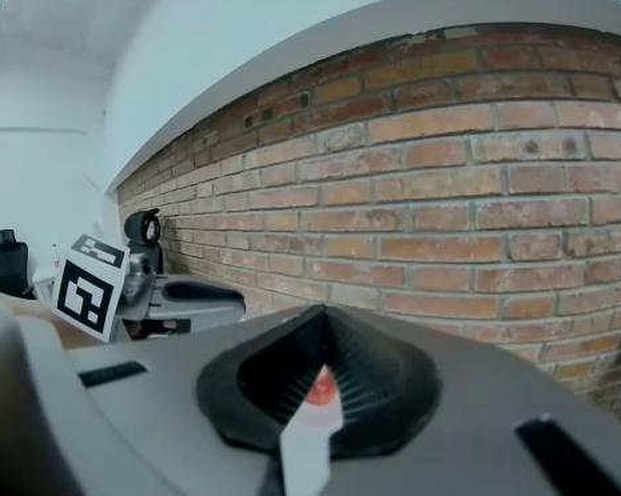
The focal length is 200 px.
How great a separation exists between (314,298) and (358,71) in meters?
0.517

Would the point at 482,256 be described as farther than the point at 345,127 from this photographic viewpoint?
No

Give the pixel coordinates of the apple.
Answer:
(321,387)

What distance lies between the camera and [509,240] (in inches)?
9.74

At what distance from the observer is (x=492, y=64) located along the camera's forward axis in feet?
0.560

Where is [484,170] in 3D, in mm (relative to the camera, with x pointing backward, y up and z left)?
(-243, 119, -285)

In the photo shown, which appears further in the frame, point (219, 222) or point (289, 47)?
point (219, 222)

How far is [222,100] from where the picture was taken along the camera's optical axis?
428 millimetres

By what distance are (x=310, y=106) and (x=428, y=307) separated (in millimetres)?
492

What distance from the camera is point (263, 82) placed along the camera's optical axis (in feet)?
1.205

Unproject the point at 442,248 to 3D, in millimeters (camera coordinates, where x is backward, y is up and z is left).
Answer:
(-315, -8, -233)

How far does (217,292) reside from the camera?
0.247m

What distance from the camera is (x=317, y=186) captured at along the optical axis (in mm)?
422

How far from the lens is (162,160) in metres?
0.820

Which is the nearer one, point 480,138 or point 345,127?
point 480,138

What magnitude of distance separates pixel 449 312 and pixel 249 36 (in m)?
0.665

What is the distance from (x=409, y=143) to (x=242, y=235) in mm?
494

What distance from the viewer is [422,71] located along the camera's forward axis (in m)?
0.241
